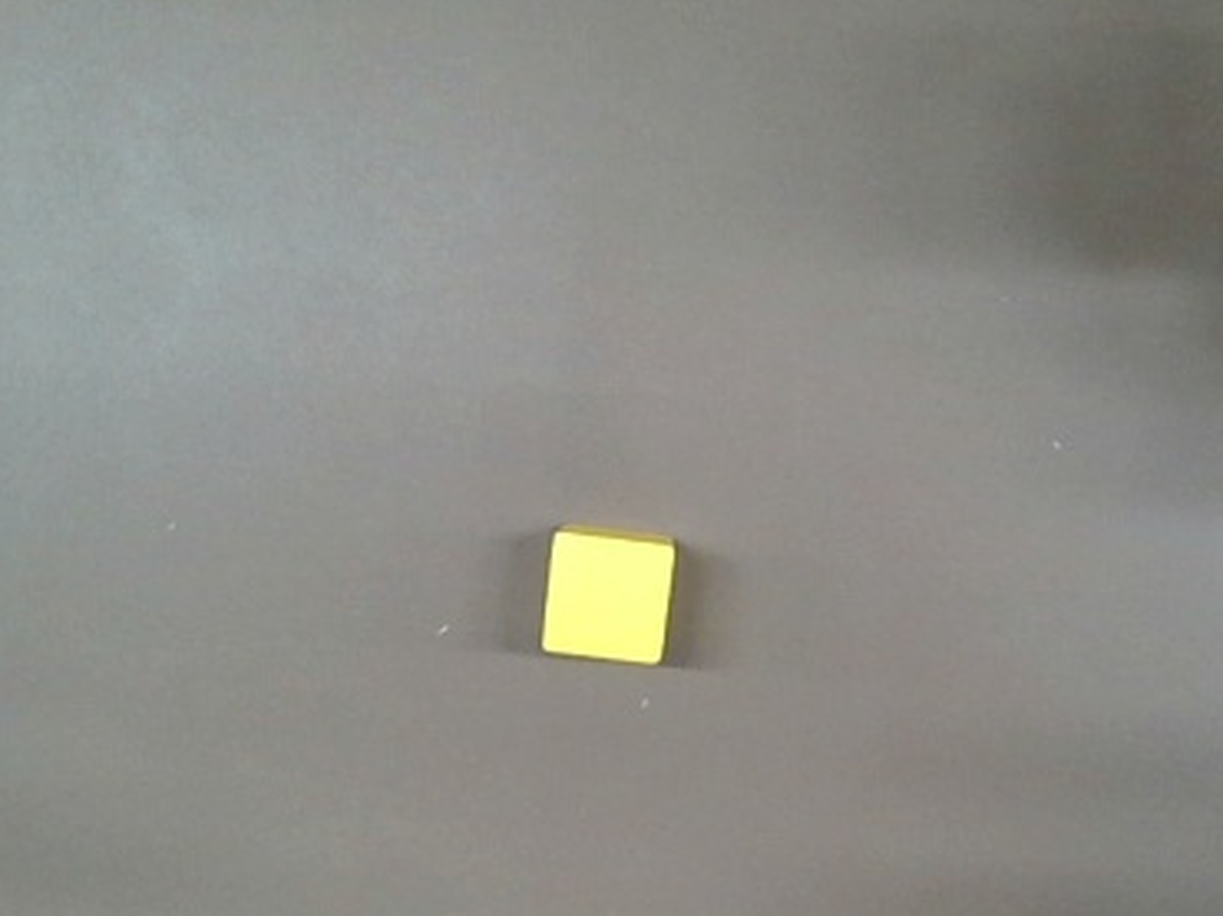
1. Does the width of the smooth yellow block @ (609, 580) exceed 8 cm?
No.
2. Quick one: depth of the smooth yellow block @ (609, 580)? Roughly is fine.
21 in.
